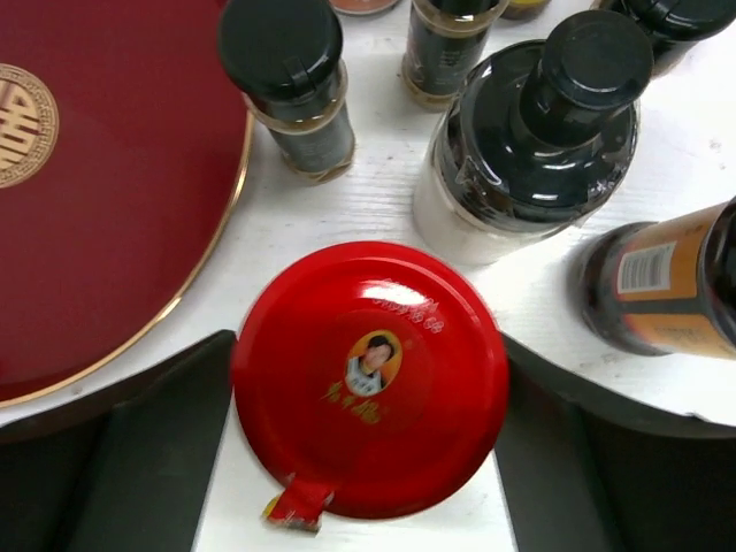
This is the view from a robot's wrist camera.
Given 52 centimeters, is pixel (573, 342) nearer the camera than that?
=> yes
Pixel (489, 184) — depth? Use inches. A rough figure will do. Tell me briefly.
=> Along the camera's viewing axis, pixel (489, 184) is 5 inches out.
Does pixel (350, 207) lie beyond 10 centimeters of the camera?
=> yes
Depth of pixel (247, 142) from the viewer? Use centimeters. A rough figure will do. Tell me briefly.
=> The distance from the camera to pixel (247, 142) is 22 centimeters.
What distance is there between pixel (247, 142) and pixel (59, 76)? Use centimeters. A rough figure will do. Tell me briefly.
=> Pixel (247, 142) and pixel (59, 76) are 12 centimeters apart.
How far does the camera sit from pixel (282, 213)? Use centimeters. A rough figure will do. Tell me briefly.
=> The distance between the lens and pixel (282, 213) is 24 centimeters.
